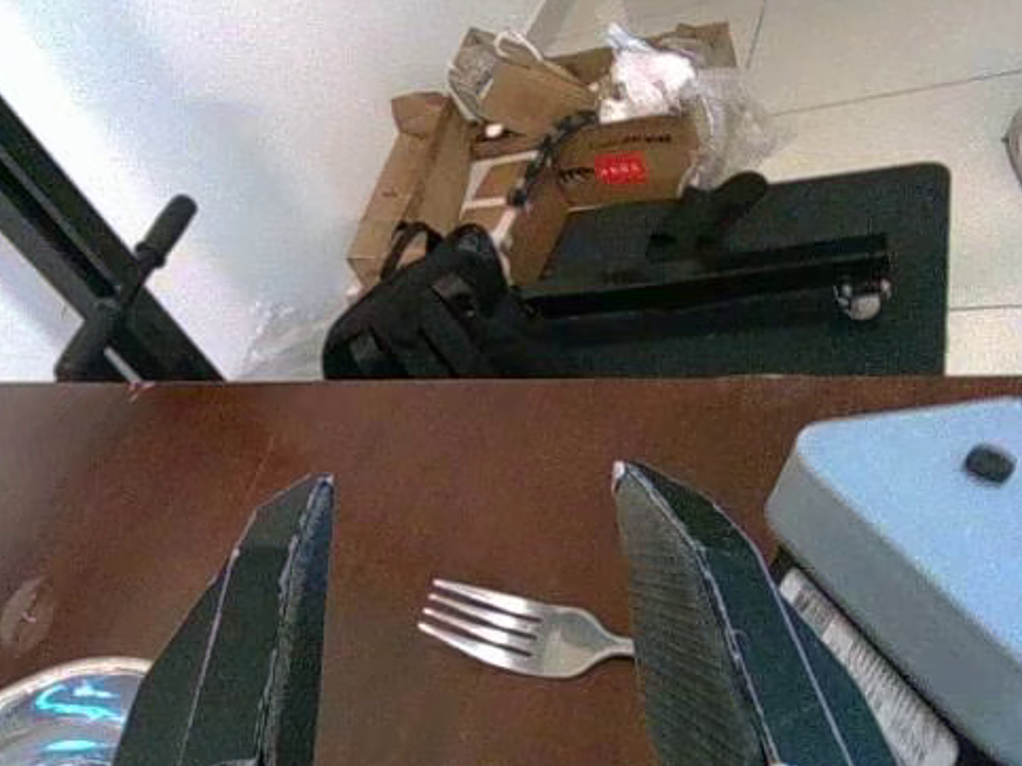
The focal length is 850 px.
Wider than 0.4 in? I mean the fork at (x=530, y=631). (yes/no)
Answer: yes
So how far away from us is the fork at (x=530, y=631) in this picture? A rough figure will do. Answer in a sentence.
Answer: Relative to the camera, the fork at (x=530, y=631) sits at a depth of 10 in.
